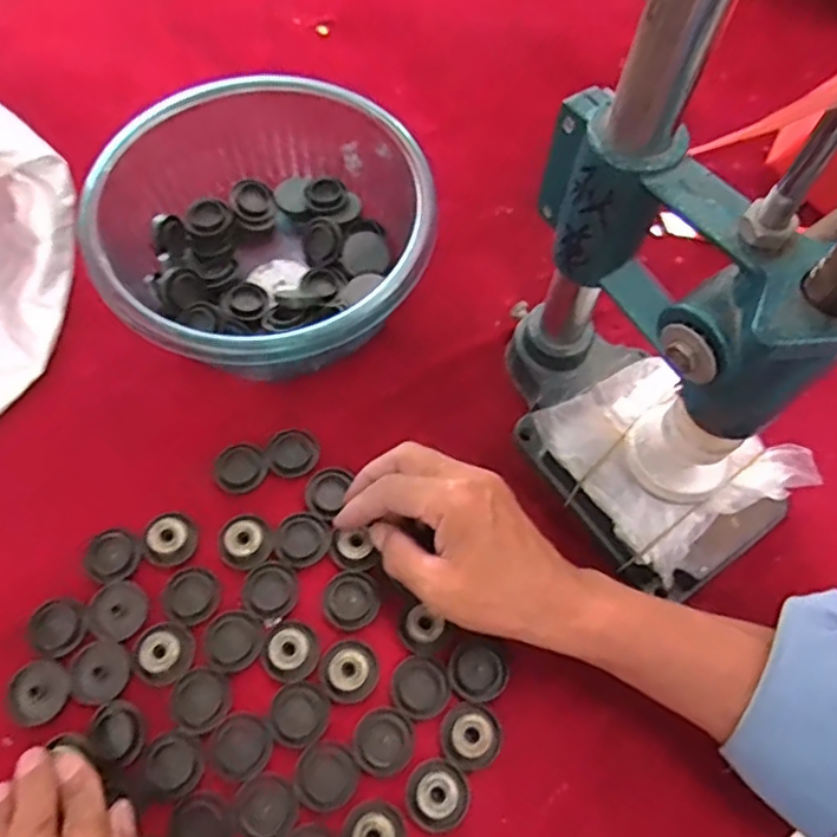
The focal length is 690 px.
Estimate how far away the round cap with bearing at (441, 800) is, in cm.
36.0
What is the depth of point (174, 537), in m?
0.408
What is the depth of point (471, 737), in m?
0.370
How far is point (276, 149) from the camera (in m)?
0.411
